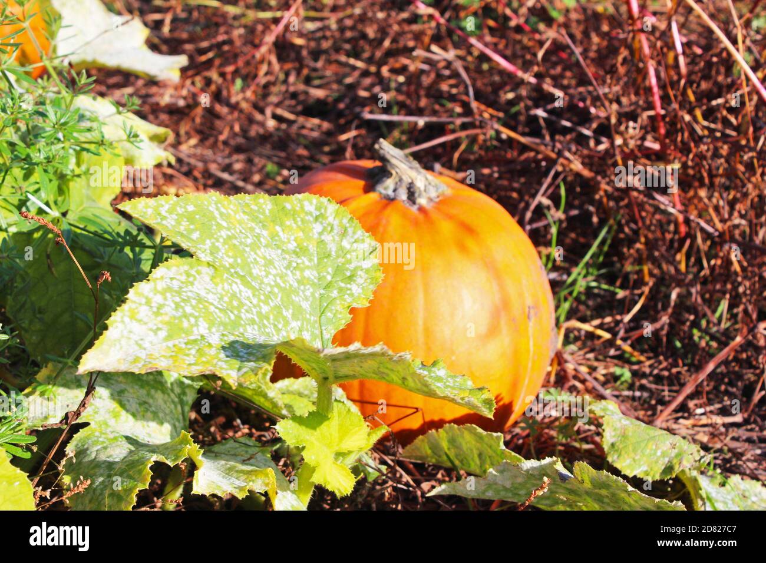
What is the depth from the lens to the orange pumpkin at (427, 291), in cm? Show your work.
Edges: (383, 139), (459, 423)
True span across the line of sight ≈ 24.1 cm
Span in the image = √((459 - 383)² + (423 - 139)²) = 294 px
Focal length ≈ 1260 px
Depth = focal length × true span / span in the image = 1260 × 24.1 / 294 = 103.3 cm
